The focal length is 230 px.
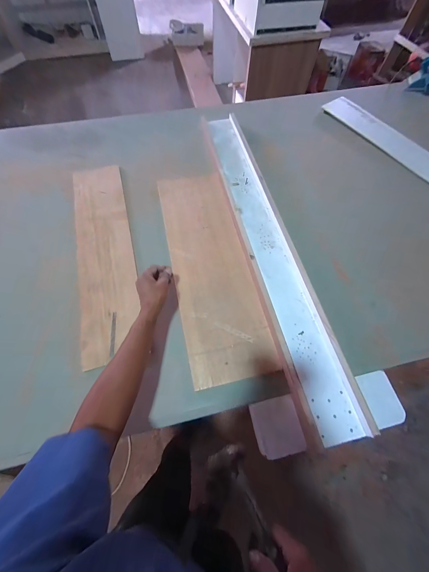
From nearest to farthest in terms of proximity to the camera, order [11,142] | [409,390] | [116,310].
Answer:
[116,310] → [11,142] → [409,390]

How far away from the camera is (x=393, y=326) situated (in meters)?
0.697

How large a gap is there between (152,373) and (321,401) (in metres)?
0.414

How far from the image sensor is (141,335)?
472 mm

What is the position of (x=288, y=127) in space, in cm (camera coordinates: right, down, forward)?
(33.8, -72.2, 104.3)

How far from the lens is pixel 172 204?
2.605 feet

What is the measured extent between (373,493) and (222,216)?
60.23 inches

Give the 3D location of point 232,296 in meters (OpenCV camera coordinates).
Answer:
(0.052, 0.029, 0.661)

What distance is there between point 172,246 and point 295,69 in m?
2.207

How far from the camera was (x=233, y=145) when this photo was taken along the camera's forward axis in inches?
36.95

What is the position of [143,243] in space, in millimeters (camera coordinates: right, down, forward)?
(-231, -138, 745)

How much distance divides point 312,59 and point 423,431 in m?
2.757

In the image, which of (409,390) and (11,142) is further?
(409,390)

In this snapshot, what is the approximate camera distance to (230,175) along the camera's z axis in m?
0.858

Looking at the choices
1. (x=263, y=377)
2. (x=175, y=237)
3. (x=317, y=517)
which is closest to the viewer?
(x=263, y=377)

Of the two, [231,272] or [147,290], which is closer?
[147,290]

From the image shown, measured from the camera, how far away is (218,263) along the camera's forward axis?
2.317 feet

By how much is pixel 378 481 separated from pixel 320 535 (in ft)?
1.323

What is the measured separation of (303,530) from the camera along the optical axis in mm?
1187

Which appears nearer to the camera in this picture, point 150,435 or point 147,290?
point 147,290

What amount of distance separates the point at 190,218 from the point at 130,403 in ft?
1.892

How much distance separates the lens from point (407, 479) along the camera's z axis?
1.159 meters

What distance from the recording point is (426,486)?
116.7cm
